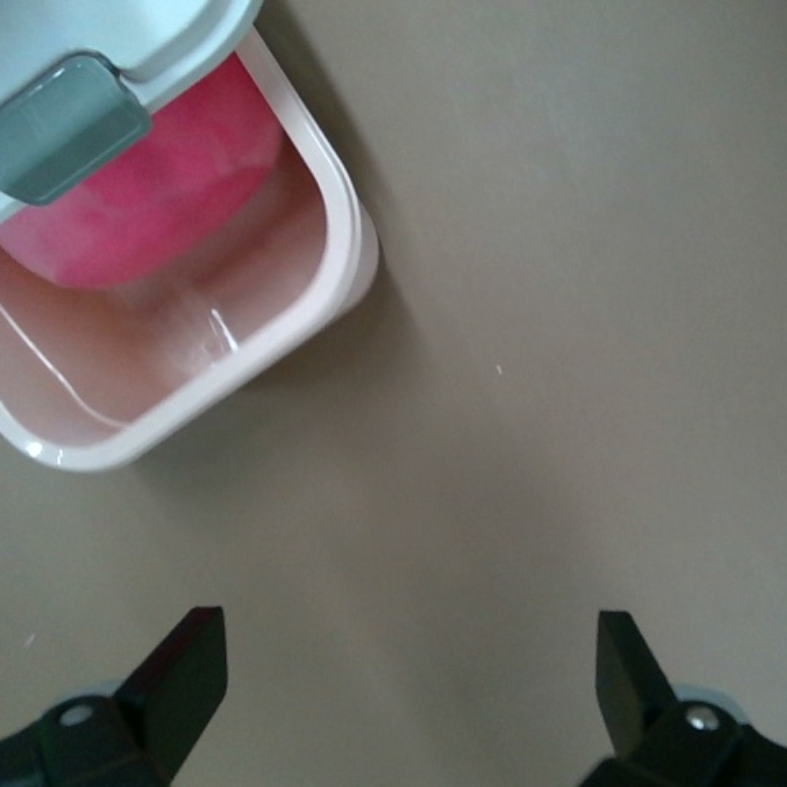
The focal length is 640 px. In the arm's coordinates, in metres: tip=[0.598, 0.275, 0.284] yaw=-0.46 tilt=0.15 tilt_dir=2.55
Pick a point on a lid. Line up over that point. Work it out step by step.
Lid: at (46, 86)
Spot straight below the gripper: (499, 442)
Error right in the picture ≈ -0.177 m
Error up in the picture ≈ 0.182 m
Picture right, in the arm's axes = (cos(yaw), sin(yaw)) = (cos(-0.46), sin(-0.46)) = (0.896, -0.444)
Picture up, in the arm's axes = (-sin(yaw), cos(yaw)) = (0.444, 0.896)
Move = error right * picture right + error up * picture up = -0.177 * (0.896, -0.444) + 0.182 * (0.444, 0.896) = (-0.078, 0.242) m
Goal = tip + move = (0.598, 0.275) + (-0.078, 0.242) = (0.520, 0.517) m
Length of the move = sqrt((-0.078)^2 + 0.242^2) = 0.254 m
Lined up before moving (within 0.02 m)? 0.254 >= 0.02, so no
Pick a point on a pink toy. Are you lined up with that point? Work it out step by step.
Pink toy: at (184, 179)
Spot straight below the gripper: (499, 442)
Error right in the picture ≈ -0.167 m
Error up in the picture ≈ 0.163 m
Picture right, in the arm's axes = (cos(yaw), sin(yaw)) = (cos(-0.46), sin(-0.46)) = (0.896, -0.444)
Picture up, in the arm's axes = (-sin(yaw), cos(yaw)) = (0.444, 0.896)
Move = error right * picture right + error up * picture up = -0.167 * (0.896, -0.444) + 0.163 * (0.444, 0.896) = (-0.077, 0.220) m
Goal = tip + move = (0.598, 0.275) + (-0.077, 0.220) = (0.521, 0.495) m
Length of the move = sqrt((-0.077)^2 + 0.220^2) = 0.233 m
Lined up (within 0.02 m)? 0.233 >= 0.02, so no
